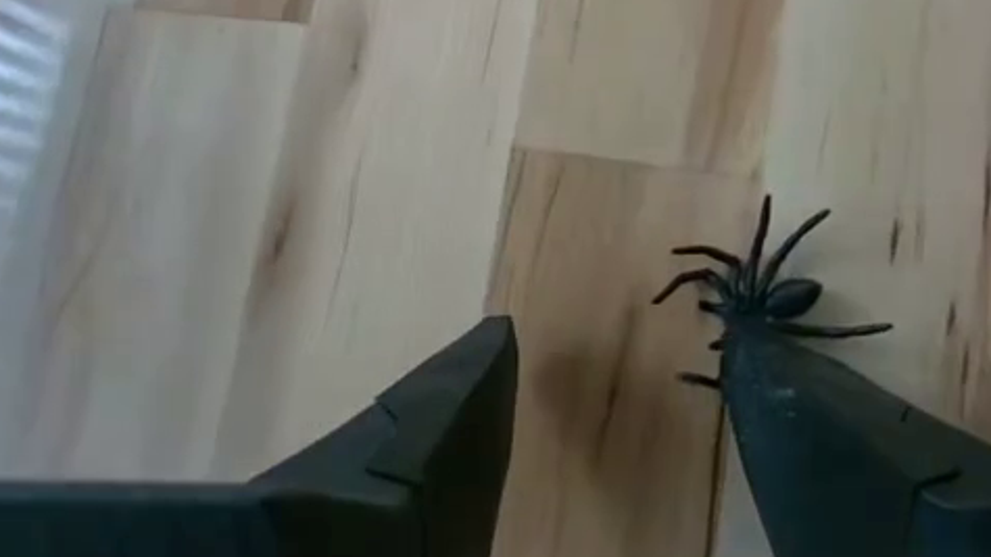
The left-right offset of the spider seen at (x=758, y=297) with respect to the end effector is 0.016 meters to the right.
